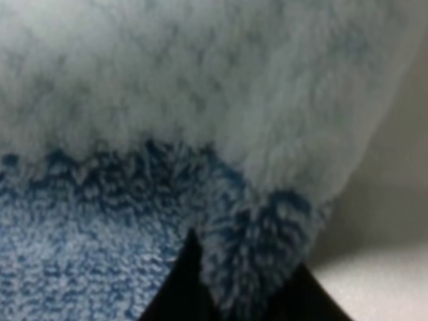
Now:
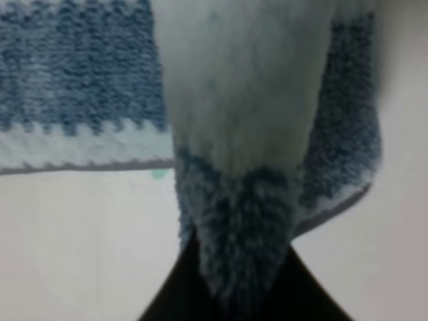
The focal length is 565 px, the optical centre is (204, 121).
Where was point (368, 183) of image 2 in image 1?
out of view
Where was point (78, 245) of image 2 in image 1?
out of view
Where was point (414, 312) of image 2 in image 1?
out of view
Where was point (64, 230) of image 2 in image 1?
out of view
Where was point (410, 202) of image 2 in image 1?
out of view
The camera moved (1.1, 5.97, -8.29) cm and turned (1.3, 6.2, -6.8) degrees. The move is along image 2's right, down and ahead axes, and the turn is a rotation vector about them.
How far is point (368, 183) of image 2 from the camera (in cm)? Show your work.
Match in image 1: out of view, so can't triangulate
Depth ≈ 19.9 cm
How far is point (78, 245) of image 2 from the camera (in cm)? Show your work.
Match in image 1: out of view, so can't triangulate
Depth ≈ 21.5 cm
